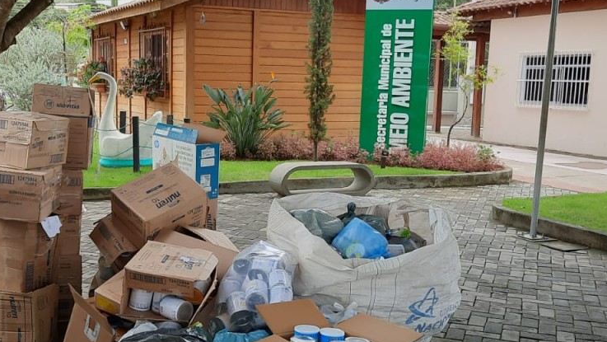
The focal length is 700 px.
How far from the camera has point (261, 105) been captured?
1330 cm

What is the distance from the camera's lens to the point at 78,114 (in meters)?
4.72

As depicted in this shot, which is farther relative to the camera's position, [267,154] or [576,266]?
[267,154]

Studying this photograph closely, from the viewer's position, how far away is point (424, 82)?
41.5 ft

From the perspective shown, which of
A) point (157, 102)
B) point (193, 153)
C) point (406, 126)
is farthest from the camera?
point (157, 102)

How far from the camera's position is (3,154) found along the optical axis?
399 cm

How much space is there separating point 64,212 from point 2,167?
0.69 m

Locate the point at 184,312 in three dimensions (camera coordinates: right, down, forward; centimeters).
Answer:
(-67, 80, 386)

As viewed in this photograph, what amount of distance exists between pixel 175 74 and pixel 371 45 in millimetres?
5148

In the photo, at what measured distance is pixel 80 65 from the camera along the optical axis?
21.7 meters

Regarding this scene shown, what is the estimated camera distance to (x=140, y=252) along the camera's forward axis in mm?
4026

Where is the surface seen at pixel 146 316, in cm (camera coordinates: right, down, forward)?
(-90, 83, 392)

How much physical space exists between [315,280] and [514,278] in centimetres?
300

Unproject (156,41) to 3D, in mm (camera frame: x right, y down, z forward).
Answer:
(-3584, -3154, 16871)

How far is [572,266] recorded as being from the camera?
7.09 meters

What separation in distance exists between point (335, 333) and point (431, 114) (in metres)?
26.4

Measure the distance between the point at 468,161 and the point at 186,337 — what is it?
33.2 feet

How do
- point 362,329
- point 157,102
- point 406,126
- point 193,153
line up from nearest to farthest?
1. point 362,329
2. point 193,153
3. point 406,126
4. point 157,102

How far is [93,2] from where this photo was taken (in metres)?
56.0

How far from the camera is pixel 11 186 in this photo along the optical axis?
3884 mm

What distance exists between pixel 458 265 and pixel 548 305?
5.58 feet

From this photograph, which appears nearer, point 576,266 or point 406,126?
point 576,266

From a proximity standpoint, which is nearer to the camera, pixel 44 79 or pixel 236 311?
pixel 236 311
